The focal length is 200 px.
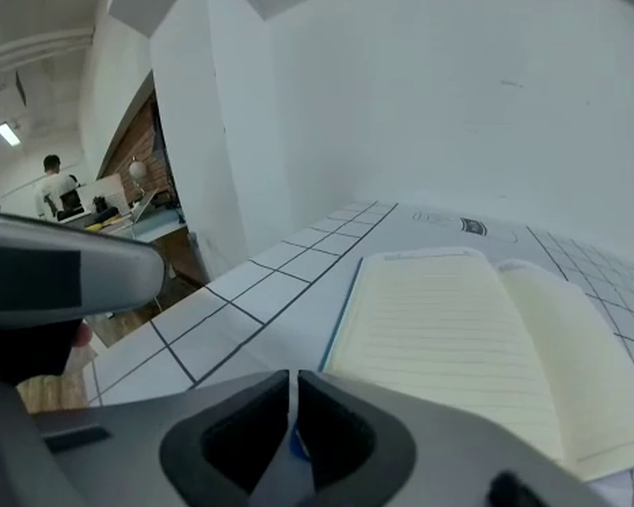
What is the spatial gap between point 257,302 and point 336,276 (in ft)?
0.281

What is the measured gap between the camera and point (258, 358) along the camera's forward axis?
0.415ft

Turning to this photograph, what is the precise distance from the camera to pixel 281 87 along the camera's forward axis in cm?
50.1

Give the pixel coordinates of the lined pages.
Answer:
(479,333)

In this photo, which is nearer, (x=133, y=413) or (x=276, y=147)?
(x=133, y=413)

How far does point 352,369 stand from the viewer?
119mm

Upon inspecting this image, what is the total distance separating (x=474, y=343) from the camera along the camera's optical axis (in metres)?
0.126

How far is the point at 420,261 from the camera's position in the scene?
0.776 feet

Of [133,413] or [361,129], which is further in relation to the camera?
[361,129]

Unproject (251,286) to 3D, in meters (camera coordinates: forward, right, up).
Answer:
(0.205, -0.068, -0.034)

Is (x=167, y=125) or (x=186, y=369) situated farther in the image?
(x=167, y=125)

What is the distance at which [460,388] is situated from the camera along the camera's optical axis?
0.323 feet

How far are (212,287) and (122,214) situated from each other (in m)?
1.485

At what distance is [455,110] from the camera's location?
1.117ft

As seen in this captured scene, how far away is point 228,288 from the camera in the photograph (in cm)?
20.3

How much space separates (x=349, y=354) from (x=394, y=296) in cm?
7.6

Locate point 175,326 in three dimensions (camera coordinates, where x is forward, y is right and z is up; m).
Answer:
(0.151, -0.126, -0.065)

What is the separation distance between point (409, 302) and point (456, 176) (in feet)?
1.226
